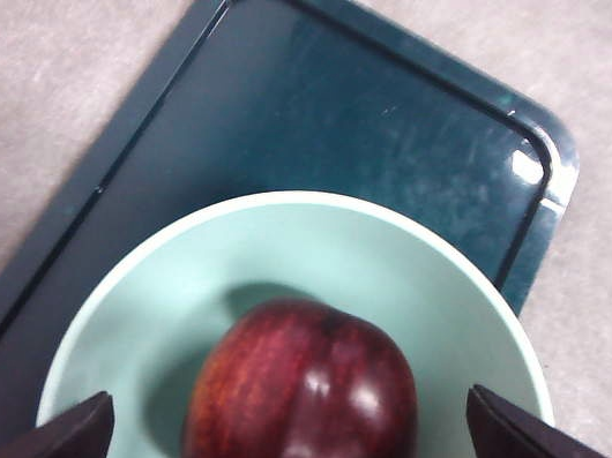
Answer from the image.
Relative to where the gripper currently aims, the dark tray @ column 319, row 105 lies 0.9 cm to the right and 6.2 cm up.
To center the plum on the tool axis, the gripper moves 0.1 cm to the right and 1.0 cm down.
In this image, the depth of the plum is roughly 13.1 cm.
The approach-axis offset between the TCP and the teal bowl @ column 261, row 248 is 5.0 cm.
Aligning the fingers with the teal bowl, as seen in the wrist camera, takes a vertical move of 2.2 cm up.
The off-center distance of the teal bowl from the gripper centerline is 1.1 cm to the left.
